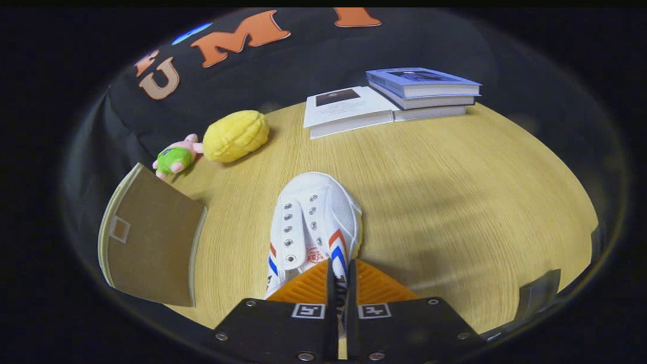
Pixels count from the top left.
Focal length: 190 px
In the real scene, the surface at [458, 252] and the white paperback book at pixel [347, 110] are separated by 0.286 meters, point to point.
Of the pale wood-grain tabletop at pixel [462, 200] and the yellow ribbed plush cushion at pixel [236, 135], the one sitting further away is the yellow ribbed plush cushion.
The image puts the surface at [240, 231] at a depth of 0.219 meters.
Between the surface at [458, 252] and the white paperback book at pixel [347, 110], the object deeper in the scene is the white paperback book at pixel [347, 110].
In the real scene, the yellow ribbed plush cushion at pixel [236, 135] and the pale wood-grain tabletop at pixel [462, 200] are separated by 0.366 meters, point to point.
Along the camera's viewing axis, the surface at [308, 328] is 0.055 meters out.
